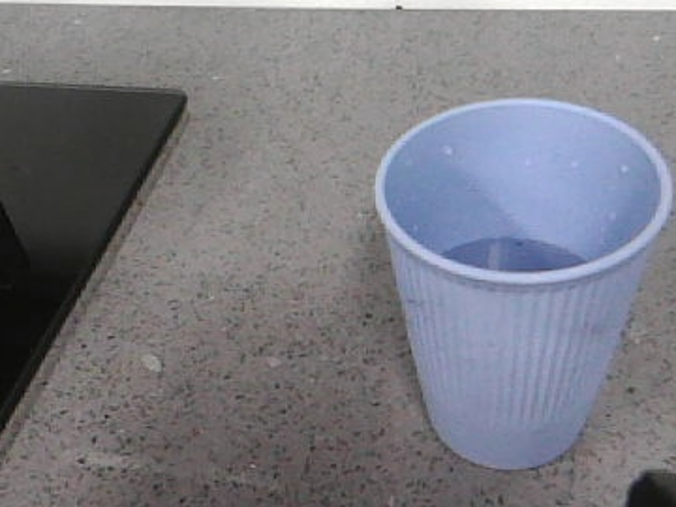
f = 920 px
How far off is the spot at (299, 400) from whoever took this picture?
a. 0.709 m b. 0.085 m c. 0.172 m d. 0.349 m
d
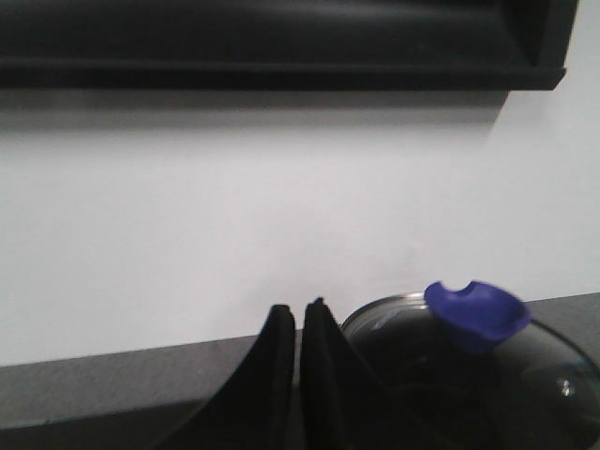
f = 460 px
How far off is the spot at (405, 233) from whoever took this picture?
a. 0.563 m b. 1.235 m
a
